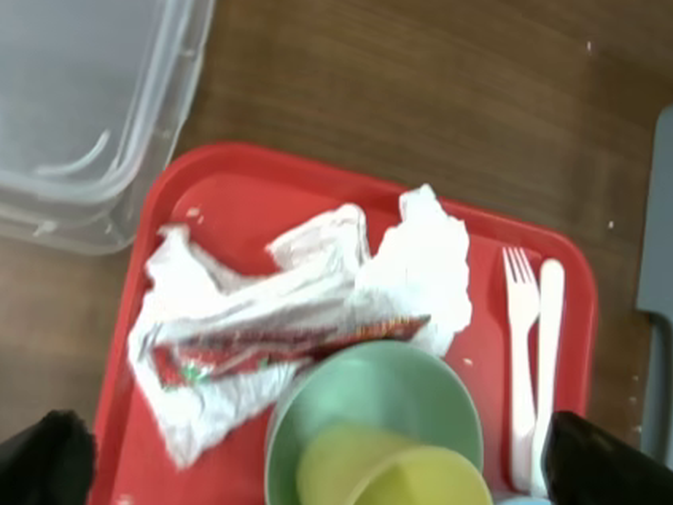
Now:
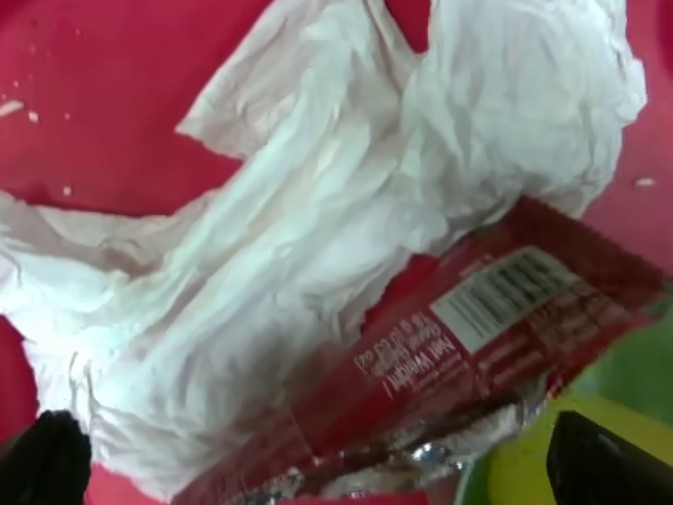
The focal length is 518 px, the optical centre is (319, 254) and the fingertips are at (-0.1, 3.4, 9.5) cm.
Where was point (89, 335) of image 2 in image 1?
[190, 304]
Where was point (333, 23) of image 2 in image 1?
[342, 233]
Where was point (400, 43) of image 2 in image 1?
[366, 250]
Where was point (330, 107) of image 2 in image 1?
[329, 265]
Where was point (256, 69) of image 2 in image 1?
[304, 238]
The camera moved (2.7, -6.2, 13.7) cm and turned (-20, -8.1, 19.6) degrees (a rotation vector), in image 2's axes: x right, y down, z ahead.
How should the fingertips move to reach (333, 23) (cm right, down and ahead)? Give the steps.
Same point in image 1: (342, 233)
Lens distortion: small
Corrected for the turn = (342, 233) rotated by (20, 8.1, -19.6) degrees = (378, 22)
Shift in x = 378 - 333 = 45 px
Pixels from centre = 378 - 319 = 59 px
Depth = (focal length × move right - pixels from centre × move ahead) / shift = (518 × 2.7 - 59 × 13.7) / 45 = (1398.6 - 808.3) / 45 = 590.3 / 45 = 13.1 cm
Right of the camera = (x - centre x) × depth / focal length = (333 - 319) × 13.1 / 518 = 0.4 cm
Down from the camera = (y - centre y) × depth / focal length = (23 - 254) × 13.1 / 518 = -5.8 cm
From the fingertips = (right, down, depth) - fingertips = (0.4, -5.8, 13.1) - (-0.1, 3.4, 9.5) = (0.5, -9.2, 3.6) cm
Would closing now pinch that exact spot? no
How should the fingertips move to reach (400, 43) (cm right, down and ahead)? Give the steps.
Same point in image 1: (366, 250)
Lens distortion: small, but the point shifts too little to triangulate reliably
Depth by eye ≈ 13.3 cm
Right of the camera = (x - centre x) × depth / focal length = (400 - 319) × 13.3 / 518 = 2.1 cm
Down from the camera = (y - centre y) × depth / focal length = (43 - 254) × 13.3 / 518 = -5.4 cm
From the fingertips = (right, down, depth) - fingertips = (2.1, -5.4, 13.3) - (-0.1, 3.4, 9.5) = (2.2, -8.8, 3.8) cm
Would closing now pinch that exact spot? no
